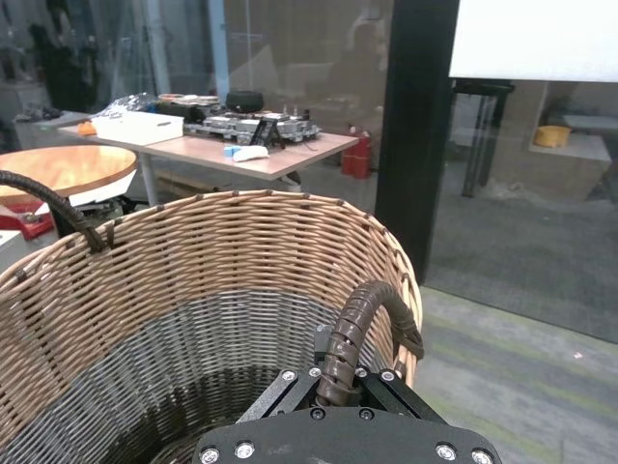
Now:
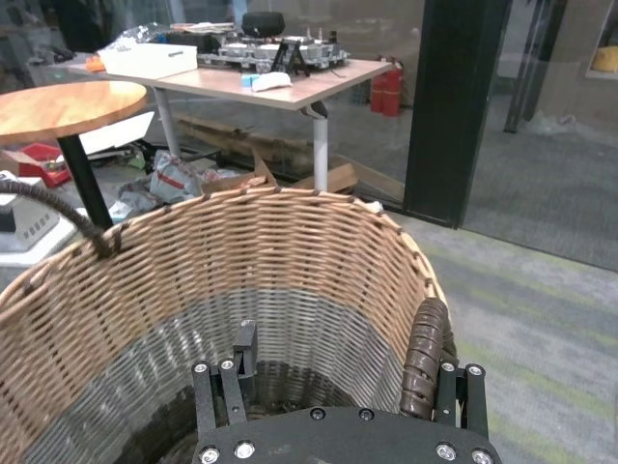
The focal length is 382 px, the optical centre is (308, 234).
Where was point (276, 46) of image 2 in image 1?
[256, 122]
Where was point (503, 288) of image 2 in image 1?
[461, 342]
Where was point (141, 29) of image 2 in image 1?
[132, 98]
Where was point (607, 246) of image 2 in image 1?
[552, 302]
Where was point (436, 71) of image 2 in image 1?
[397, 146]
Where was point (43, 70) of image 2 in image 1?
[30, 126]
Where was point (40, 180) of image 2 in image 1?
[19, 232]
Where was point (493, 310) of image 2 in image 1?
[453, 363]
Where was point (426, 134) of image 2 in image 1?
[389, 200]
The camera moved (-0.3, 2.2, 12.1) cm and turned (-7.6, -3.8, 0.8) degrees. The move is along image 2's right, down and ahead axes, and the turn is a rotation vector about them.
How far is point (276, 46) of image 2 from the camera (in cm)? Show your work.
Same point in image 1: (256, 122)
Lens distortion: small
Without the rotation = (256, 122) rotated by (7.6, 3.8, -0.8) degrees = (278, 66)
Shift in y = 66 - 46 = 20 px
Pixels from centre = 66 - 234 = -168 px
Depth = (focal length * move down - pixels from centre * move ahead) / shift = (382 * 2.2 - (-168) * 12.1) / 20 = (840.4 - (-2032.8)) / 20 = 2873.2 / 20 = 143.7 cm
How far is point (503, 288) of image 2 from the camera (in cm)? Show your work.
Same point in image 1: (461, 342)
Lens distortion: small
Without the rotation = (461, 342) rotated by (7.6, 3.8, -0.8) degrees = (488, 289)
Shift in x = 488 - 503 = -15 px
Pixels from centre = 488 - 308 = 180 px
Depth = (focal length * move right - pixels from centre * move ahead) / shift = (382 * (-0.3) - 180 * 12.1) / (-15) = (-114.6 - 2178) / (-15) = -2292.6 / (-15) = 152.8 cm
